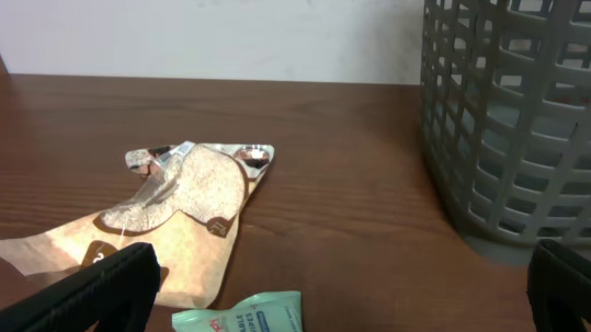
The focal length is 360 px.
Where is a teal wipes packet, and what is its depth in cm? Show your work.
Location: (265, 315)
Opposite edges: (175, 313), (299, 313)
Apparent size = 299 - 175 = 124 px
Actual size: about 8.2 cm
Distance from the camera = focal length * actual size / apparent size = 360 * 8.2 / 124 = 23.8 cm
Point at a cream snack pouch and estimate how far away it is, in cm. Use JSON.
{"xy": [178, 216], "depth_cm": 30.9}
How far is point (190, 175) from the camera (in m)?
0.343
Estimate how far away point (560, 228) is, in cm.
26.3
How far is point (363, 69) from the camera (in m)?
0.601
